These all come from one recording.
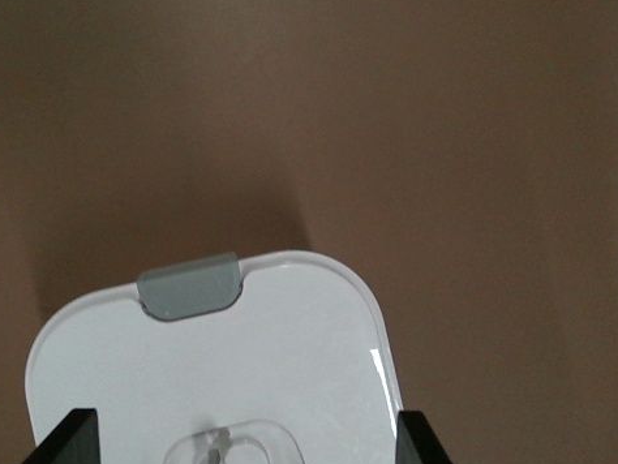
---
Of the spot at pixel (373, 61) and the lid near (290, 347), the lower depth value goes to the lid near (290, 347).
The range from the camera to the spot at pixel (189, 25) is 47.3 centimetres.
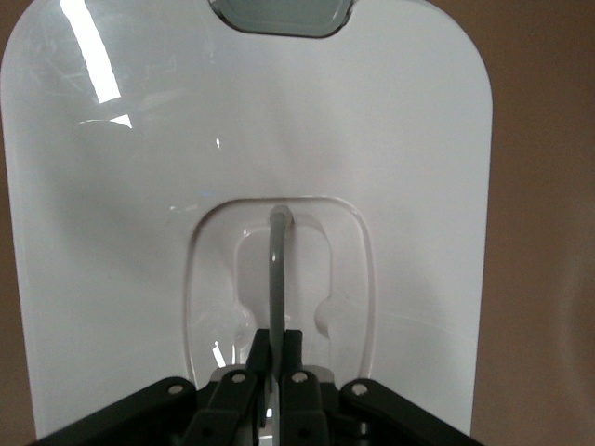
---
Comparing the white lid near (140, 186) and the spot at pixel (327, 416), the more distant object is the white lid near (140, 186).
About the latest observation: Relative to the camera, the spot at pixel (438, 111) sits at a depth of 20.6 centimetres.
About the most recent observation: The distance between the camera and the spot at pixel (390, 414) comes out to 9.8 centimetres.
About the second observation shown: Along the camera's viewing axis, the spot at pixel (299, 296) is 20.9 centimetres out.
